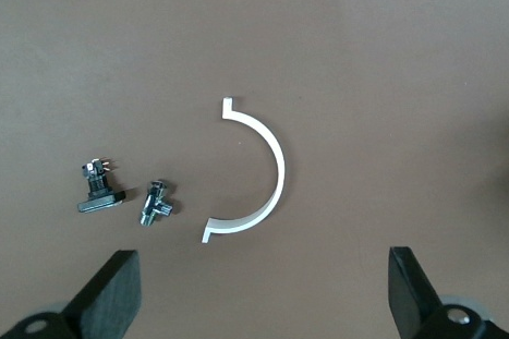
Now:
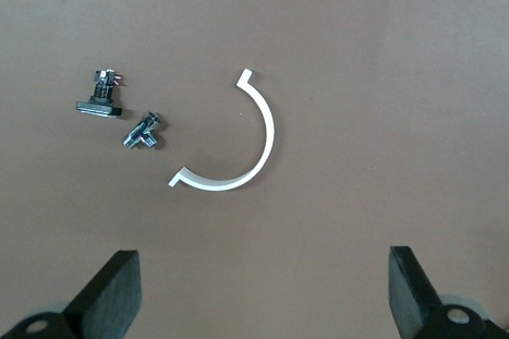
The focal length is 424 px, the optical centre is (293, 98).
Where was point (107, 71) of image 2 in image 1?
[92, 162]
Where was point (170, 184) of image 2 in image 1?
[204, 241]
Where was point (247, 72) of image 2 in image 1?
[227, 100]
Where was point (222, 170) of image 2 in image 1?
[248, 204]
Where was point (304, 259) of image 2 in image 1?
[364, 252]
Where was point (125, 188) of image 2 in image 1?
[163, 264]
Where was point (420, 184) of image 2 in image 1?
[440, 130]
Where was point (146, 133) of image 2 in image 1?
[158, 203]
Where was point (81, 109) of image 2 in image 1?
[84, 210]
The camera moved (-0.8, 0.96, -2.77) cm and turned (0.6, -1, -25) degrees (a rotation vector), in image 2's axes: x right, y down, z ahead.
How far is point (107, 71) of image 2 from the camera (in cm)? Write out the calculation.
Match in image 1: (92, 162)
Lens distortion: small
Without the rotation = (92, 162) rotated by (-0.6, 1, 25) degrees = (92, 77)
Shift in x = 92 - 107 = -15 px
Pixels from centre = 92 - 293 = -201 px
Depth = (focal length · move right - pixels from centre · move ahead) / shift = (424 · (-0.8) - (-201) · (-2.77)) / (-15) = (-339.2 - 556.77) / (-15) = -895.97 / (-15) = 59.7 cm
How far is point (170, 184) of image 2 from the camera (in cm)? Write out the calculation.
Match in image 1: (204, 241)
Lens distortion: small
Without the rotation = (204, 241) rotated by (-0.6, 1, 25) degrees = (158, 196)
Shift in x = 158 - 170 = -12 px
Pixels from centre = 158 - 293 = -135 px
Depth = (focal length · move right - pixels from centre · move ahead) / shift = (424 · (-0.8) - (-135) · (-2.77)) / (-12) = (-339.2 - 373.95) / (-12) = -713.15 / (-12) = 59.4 cm
